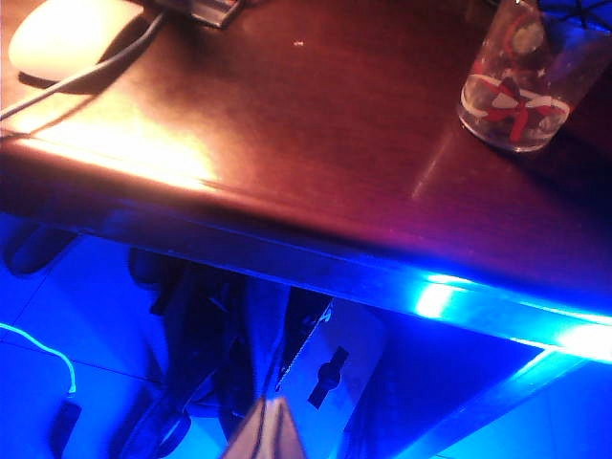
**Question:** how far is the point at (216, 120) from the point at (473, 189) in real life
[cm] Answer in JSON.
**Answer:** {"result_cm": 17.4}

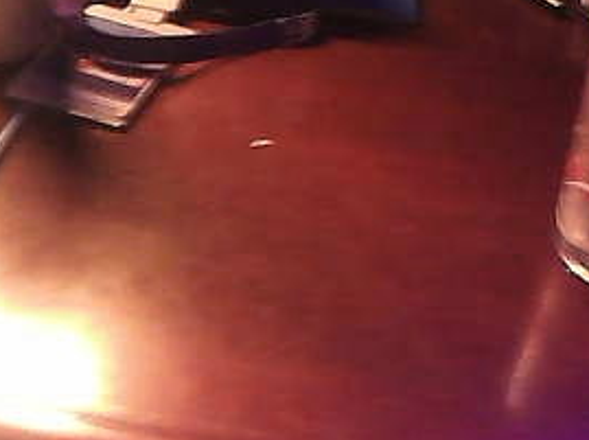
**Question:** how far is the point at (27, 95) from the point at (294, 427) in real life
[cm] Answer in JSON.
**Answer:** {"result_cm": 22.7}

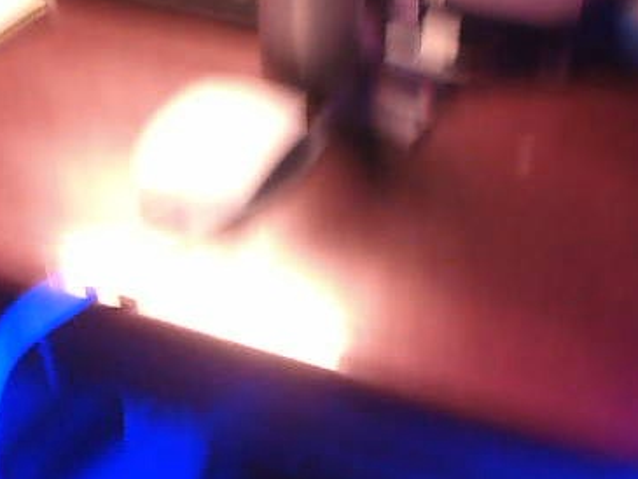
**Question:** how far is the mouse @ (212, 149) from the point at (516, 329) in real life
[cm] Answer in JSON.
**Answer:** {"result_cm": 17.7}

